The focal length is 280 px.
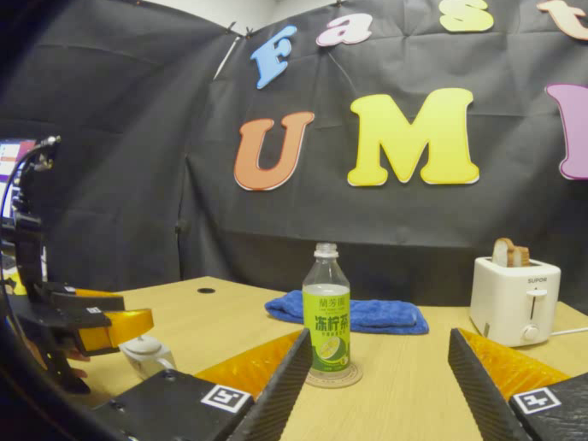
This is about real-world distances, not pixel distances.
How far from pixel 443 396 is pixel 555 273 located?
10.94 inches

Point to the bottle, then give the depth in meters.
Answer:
[326,318], 0.324 meters

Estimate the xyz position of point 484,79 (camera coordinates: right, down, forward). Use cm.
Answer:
(50.5, -47.6, 54.8)

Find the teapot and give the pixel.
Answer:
[145,354]

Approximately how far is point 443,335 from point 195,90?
1.61 m

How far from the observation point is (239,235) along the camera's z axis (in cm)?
97.5

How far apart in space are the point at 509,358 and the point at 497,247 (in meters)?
0.47

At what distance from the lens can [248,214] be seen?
0.97 meters

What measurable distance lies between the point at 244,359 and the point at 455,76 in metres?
0.89

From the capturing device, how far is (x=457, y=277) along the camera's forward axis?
22.25 inches

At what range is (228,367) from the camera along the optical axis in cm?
10.8

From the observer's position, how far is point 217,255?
104.3 cm

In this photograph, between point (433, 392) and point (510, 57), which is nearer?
point (433, 392)

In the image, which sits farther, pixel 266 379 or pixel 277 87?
pixel 277 87

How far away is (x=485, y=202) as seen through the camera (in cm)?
52.4

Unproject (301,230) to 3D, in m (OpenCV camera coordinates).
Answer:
(0.021, 0.033, 0.819)

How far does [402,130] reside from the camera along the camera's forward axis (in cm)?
67.9

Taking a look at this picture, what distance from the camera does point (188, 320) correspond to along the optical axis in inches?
21.87
